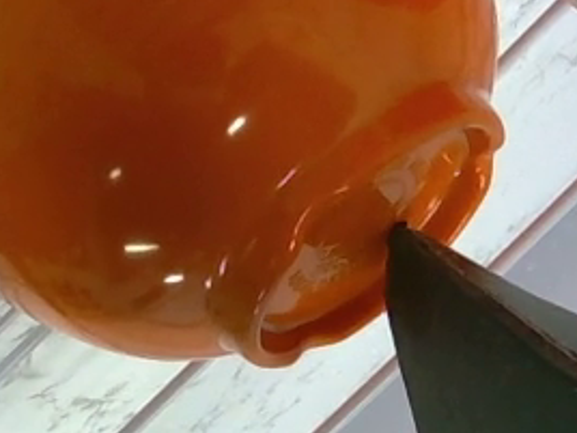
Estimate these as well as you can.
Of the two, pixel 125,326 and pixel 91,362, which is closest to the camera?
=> pixel 125,326
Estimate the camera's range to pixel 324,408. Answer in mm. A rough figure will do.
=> 512 mm
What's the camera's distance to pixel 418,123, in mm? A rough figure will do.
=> 118 mm
